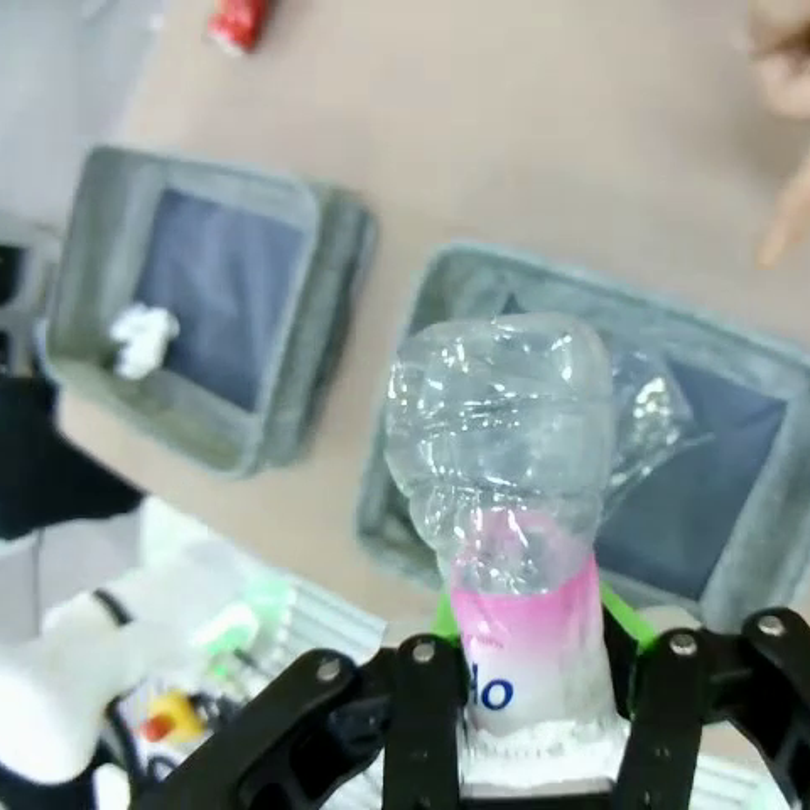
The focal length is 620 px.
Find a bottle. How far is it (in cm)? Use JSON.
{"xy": [498, 414], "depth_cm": 11.1}
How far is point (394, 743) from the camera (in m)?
0.086
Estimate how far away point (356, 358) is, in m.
0.473
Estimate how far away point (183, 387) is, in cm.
51.6
